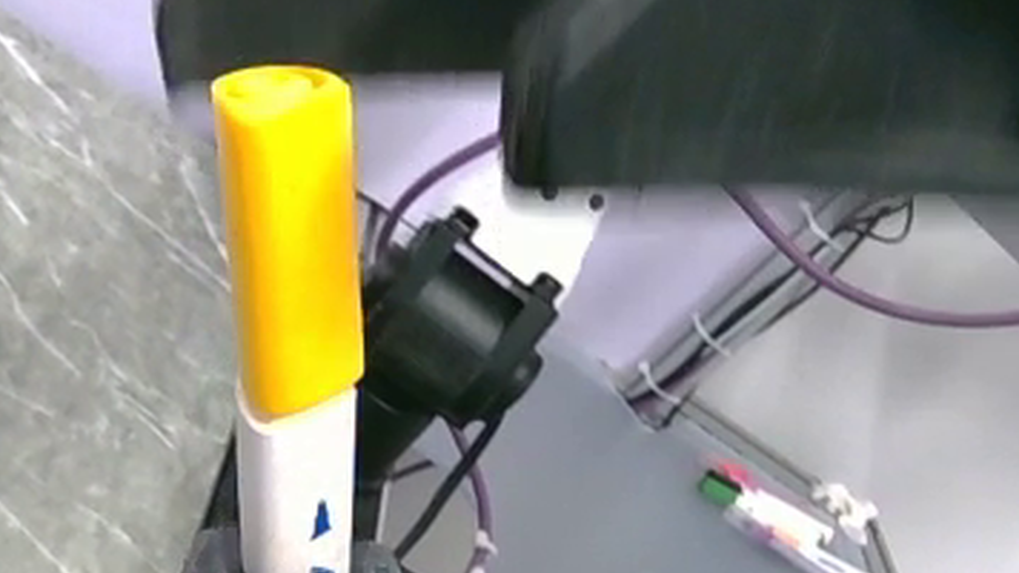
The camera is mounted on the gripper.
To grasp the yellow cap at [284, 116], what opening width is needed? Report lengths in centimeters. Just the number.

1.1

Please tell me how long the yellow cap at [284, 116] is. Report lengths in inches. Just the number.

1.2

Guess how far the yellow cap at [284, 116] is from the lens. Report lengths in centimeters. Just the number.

9.4

